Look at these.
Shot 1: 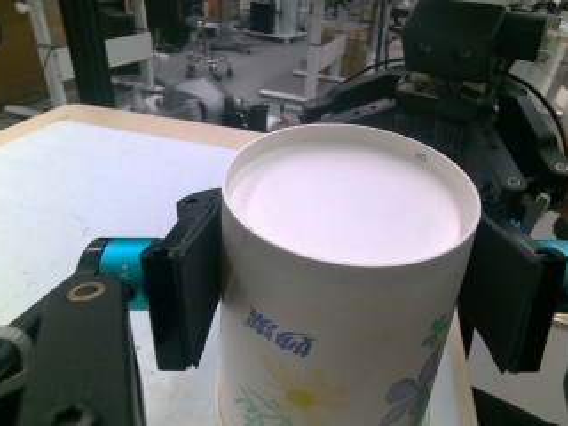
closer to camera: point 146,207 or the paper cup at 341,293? the paper cup at 341,293
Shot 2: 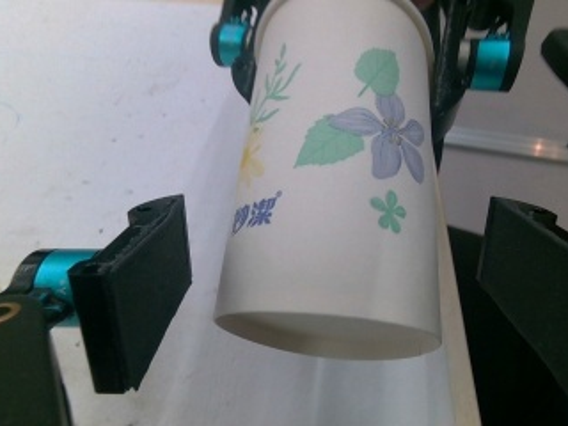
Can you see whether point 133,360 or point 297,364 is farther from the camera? point 297,364
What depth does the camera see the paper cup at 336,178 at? approx. 77 millimeters
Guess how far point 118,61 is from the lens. approx. 353 millimeters
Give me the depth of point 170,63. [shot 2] approx. 351 millimeters
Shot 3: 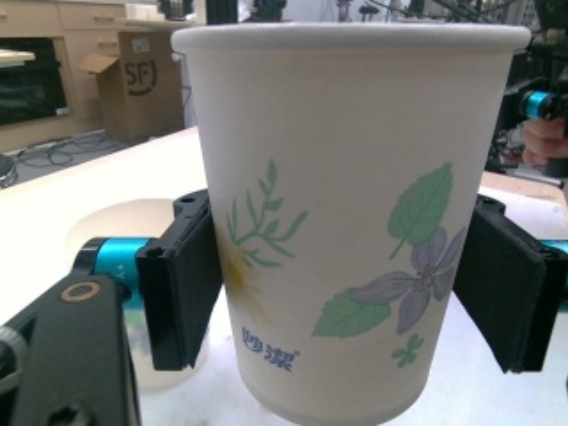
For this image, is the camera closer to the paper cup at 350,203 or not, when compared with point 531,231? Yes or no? yes
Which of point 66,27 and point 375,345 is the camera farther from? point 66,27
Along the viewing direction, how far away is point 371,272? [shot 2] approx. 72 millimeters
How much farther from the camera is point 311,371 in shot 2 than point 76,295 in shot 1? 119 millimeters
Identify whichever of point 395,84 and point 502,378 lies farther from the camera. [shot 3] point 502,378
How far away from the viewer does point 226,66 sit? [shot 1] approx. 3241 millimeters
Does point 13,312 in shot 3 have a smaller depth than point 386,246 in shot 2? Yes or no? no
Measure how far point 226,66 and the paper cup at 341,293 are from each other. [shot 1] approx. 3439 millimeters
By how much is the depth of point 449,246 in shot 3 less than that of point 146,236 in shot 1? 266 millimeters
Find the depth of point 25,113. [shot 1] approx. 2099 millimeters
